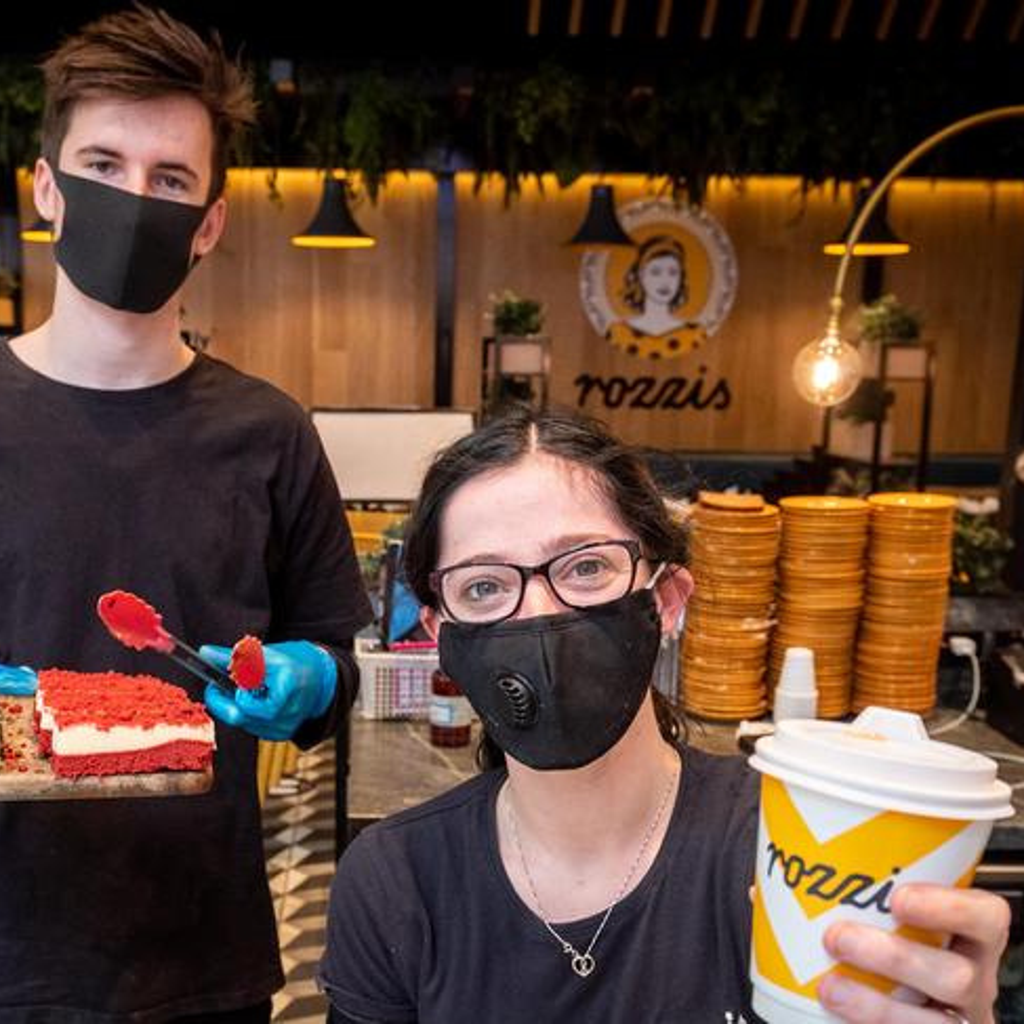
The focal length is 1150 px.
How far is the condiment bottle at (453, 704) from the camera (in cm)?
270.9
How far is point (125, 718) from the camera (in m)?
1.554
